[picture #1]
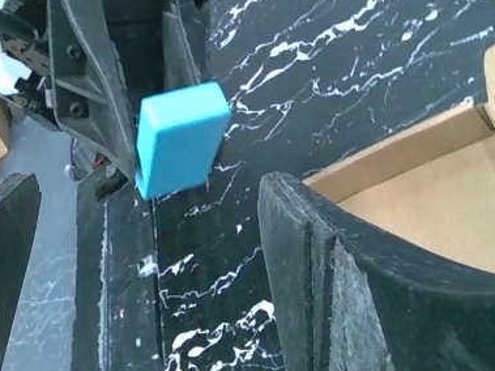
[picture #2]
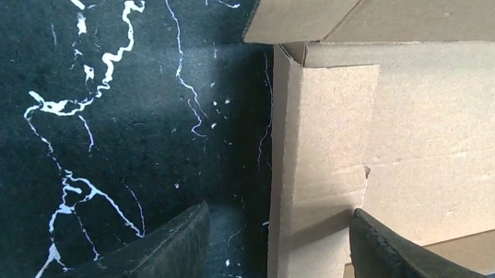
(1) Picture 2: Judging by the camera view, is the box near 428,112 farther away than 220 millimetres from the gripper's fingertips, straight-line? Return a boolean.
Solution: False
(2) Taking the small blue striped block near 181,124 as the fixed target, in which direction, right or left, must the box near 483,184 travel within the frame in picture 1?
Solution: Left.
